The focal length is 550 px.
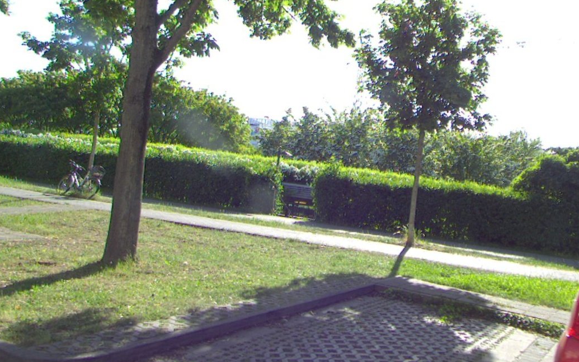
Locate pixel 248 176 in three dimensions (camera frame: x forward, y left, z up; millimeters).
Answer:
(18878, 1353, 138)

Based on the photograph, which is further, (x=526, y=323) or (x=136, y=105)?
(x=136, y=105)

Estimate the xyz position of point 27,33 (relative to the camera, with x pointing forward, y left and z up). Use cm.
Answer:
(1584, 712, 385)

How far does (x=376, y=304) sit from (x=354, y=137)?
26.4 m

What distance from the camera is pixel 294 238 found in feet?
38.1

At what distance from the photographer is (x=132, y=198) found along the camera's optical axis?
7.85 metres

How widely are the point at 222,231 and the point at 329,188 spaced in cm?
626

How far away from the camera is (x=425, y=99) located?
1255cm

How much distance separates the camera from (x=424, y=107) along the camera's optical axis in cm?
1238

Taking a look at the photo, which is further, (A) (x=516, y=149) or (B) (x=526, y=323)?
(A) (x=516, y=149)

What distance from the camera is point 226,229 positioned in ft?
40.6

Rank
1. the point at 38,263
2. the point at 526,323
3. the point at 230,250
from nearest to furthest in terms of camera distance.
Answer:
1. the point at 526,323
2. the point at 38,263
3. the point at 230,250

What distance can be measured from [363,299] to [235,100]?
3844cm

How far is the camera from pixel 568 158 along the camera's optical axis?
15903 mm

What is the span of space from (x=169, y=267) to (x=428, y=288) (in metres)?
3.76

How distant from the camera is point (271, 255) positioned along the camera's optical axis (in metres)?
9.95

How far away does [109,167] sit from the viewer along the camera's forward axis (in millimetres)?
21400

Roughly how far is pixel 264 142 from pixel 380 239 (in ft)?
84.6

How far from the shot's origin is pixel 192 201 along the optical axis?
19.7 meters

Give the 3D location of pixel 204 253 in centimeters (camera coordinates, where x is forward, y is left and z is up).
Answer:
(932, 140, -118)

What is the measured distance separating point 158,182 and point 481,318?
15524mm

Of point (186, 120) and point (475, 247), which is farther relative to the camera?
point (186, 120)

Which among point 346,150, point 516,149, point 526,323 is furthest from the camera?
point 516,149
